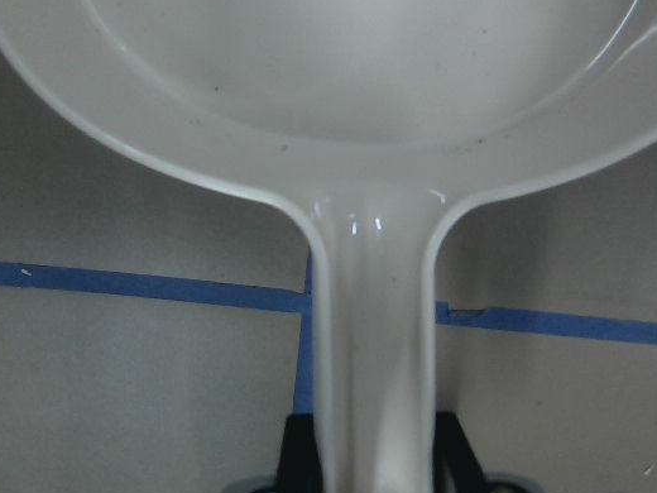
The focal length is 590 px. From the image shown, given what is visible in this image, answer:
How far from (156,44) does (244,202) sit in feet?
0.211

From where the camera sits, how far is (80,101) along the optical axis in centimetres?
15.7

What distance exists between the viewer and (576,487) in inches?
10.33

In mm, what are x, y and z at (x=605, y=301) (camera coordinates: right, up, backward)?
(111, -22, -236)

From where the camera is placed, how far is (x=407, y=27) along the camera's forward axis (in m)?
0.200

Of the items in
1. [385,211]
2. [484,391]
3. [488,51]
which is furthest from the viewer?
[484,391]

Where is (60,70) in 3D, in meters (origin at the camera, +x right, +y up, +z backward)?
(-0.073, 0.048, -0.160)

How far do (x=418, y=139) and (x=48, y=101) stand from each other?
0.116 meters

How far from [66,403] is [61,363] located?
0.064 ft

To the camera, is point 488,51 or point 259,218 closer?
point 488,51

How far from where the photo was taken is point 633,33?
19.2cm

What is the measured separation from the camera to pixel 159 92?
0.195 metres

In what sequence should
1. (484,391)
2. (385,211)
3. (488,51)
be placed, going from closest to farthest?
1. (385,211)
2. (488,51)
3. (484,391)

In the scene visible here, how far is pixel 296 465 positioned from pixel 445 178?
88mm

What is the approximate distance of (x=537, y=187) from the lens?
155mm

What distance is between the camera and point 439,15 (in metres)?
0.199

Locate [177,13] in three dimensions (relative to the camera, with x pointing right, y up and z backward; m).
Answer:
(-0.051, 0.079, -0.198)

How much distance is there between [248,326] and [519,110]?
0.133 m

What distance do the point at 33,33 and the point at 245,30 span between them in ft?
0.226

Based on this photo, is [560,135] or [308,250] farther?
[308,250]

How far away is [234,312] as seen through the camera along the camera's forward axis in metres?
0.239

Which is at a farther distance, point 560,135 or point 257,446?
point 257,446

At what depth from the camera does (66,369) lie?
0.813 ft
